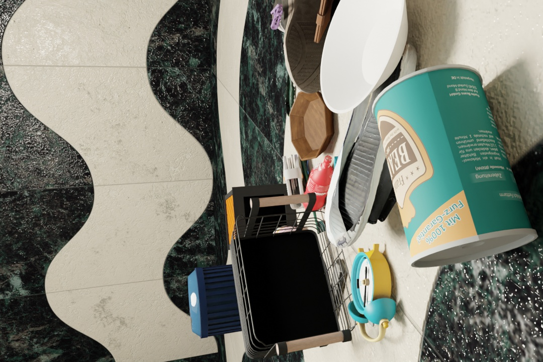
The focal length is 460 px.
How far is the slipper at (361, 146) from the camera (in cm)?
56.7
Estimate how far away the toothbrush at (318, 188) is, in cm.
90.5
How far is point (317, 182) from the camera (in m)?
0.792
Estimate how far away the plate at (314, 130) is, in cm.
81.9
